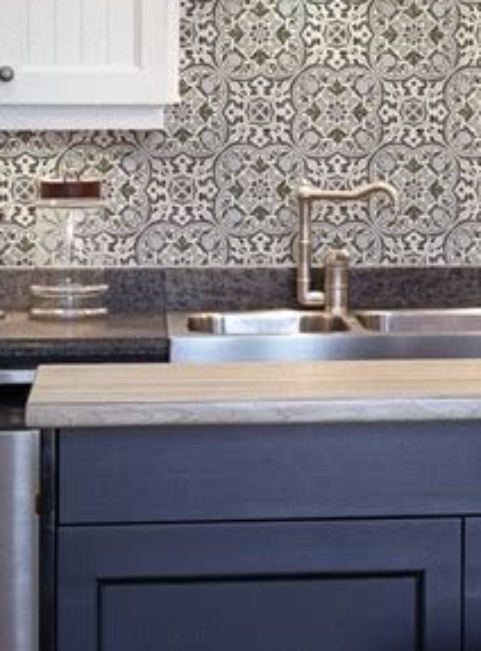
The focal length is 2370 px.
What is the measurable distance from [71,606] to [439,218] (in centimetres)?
250

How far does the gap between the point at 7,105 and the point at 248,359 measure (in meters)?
0.73

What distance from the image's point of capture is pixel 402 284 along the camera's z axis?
5305 millimetres

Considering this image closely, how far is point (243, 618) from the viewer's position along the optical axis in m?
3.00

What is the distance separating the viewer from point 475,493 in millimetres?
3006

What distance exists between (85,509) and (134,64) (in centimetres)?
206

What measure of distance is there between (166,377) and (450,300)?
7.23ft

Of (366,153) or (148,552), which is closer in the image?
(148,552)

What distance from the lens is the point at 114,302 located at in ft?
17.2

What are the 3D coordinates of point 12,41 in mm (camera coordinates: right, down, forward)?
(-465, -579, 4855)

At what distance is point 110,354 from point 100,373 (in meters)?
1.36

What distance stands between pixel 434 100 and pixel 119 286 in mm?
818

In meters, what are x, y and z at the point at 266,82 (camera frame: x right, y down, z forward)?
(0.06, -0.54, 5.25)

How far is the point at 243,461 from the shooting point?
2.98 metres

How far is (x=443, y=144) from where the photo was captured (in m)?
5.30

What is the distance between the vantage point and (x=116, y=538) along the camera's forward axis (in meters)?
2.97

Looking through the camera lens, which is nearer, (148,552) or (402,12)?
(148,552)

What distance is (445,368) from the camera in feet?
10.9

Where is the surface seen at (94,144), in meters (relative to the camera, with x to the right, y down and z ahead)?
(-0.32, -0.40, 5.21)

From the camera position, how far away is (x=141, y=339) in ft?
15.4

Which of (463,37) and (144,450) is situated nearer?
(144,450)
